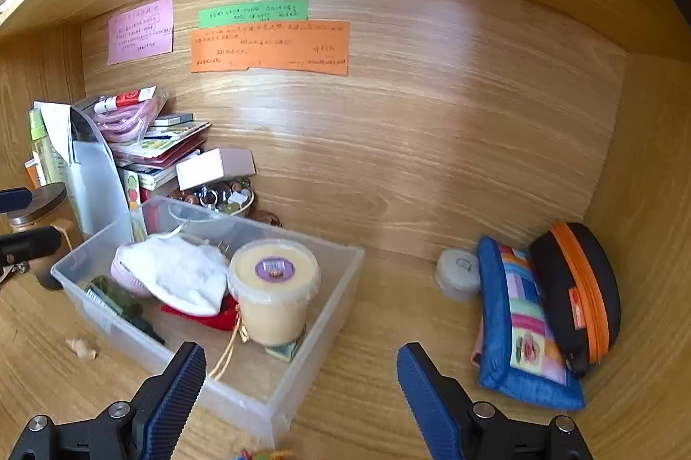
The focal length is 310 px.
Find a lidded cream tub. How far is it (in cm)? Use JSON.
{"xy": [273, 290], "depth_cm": 20.9}
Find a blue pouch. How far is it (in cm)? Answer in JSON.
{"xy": [524, 332], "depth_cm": 20.4}
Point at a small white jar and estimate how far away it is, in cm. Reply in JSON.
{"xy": [457, 273], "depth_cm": 31.9}
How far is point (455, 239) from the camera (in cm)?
34.6
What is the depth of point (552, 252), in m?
0.23
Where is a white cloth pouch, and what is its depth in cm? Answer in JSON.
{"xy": [185, 273], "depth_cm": 25.7}
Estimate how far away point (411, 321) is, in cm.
30.0
